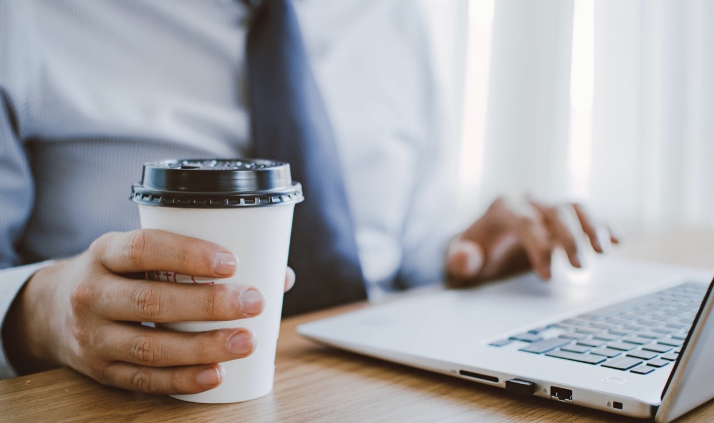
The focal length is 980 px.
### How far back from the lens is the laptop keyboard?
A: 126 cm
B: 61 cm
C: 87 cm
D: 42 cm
B

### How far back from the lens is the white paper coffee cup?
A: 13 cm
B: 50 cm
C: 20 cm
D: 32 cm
B

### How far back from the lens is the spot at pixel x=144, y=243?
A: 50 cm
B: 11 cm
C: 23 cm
A

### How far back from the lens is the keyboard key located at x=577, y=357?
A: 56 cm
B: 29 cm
A

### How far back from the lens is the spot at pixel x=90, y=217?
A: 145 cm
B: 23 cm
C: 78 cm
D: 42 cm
C

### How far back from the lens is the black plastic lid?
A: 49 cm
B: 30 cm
A

